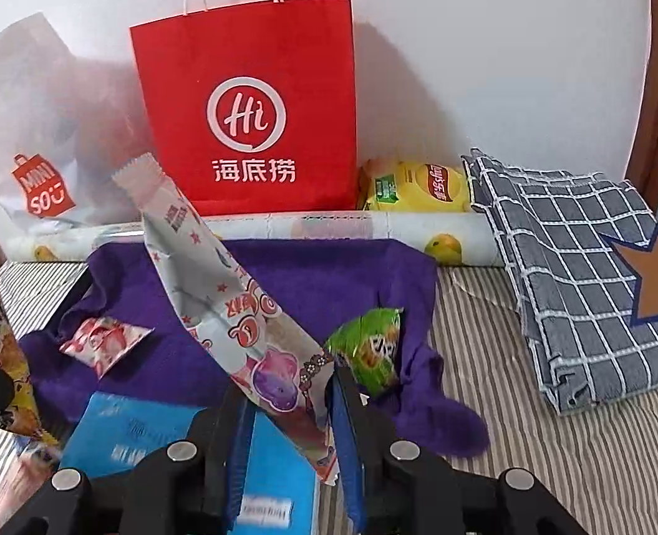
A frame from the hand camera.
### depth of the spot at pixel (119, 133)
16.1 in

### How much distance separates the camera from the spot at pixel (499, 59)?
16.0 in

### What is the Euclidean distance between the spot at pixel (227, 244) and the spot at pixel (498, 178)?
11.6 in

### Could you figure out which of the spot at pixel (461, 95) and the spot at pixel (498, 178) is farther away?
the spot at pixel (461, 95)

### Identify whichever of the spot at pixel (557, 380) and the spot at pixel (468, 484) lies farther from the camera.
the spot at pixel (557, 380)

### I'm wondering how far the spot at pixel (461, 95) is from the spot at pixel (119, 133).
17.2 in

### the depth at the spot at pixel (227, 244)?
15.4 in

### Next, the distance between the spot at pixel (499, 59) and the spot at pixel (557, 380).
15.2 in

